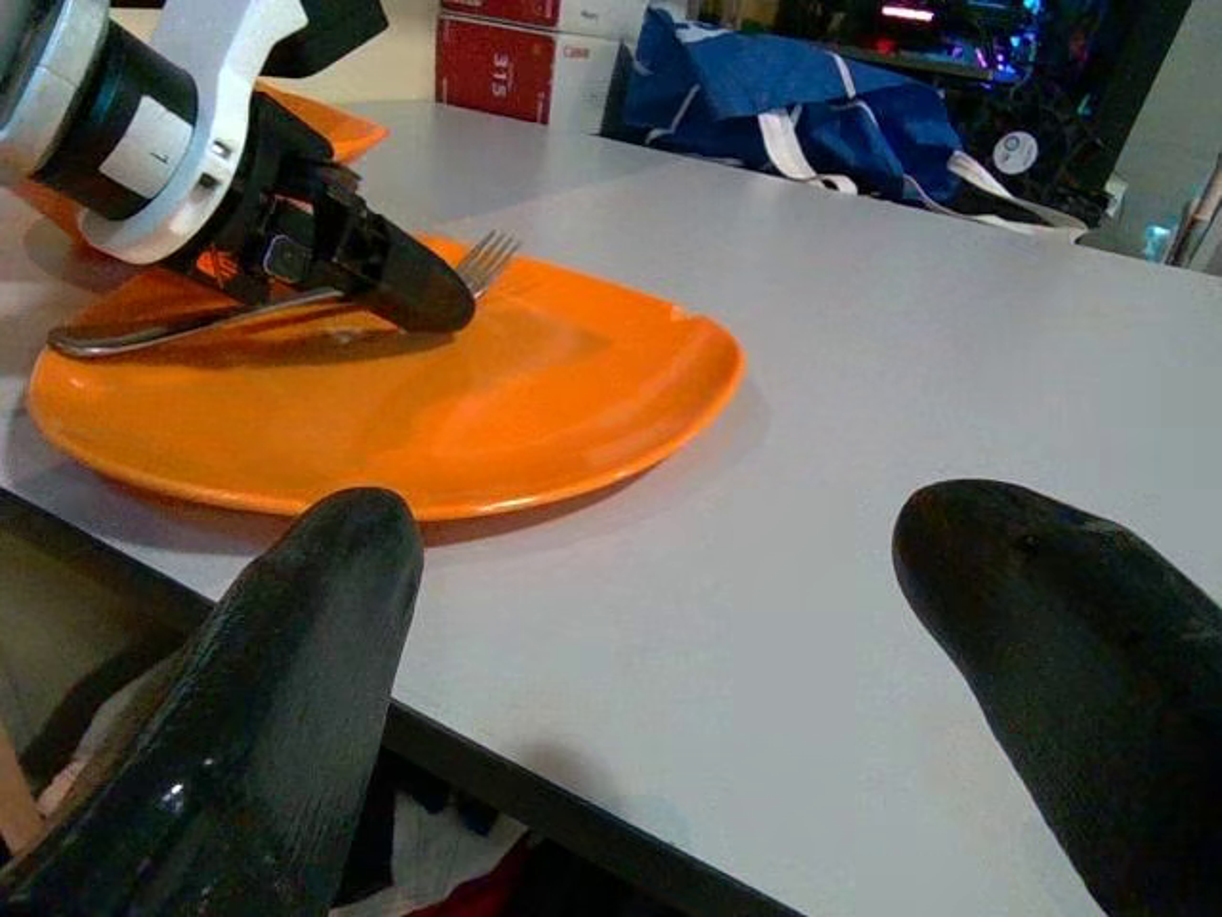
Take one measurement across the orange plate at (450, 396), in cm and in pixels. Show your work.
True size ≈ 20.8 cm
Edge pixels: (88, 466), (737, 342)
Size in the image = √((737 - 88)² + (466 - 342)²) = 661 px
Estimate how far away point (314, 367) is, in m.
0.261
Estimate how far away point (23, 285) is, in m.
0.285
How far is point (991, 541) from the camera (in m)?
0.082
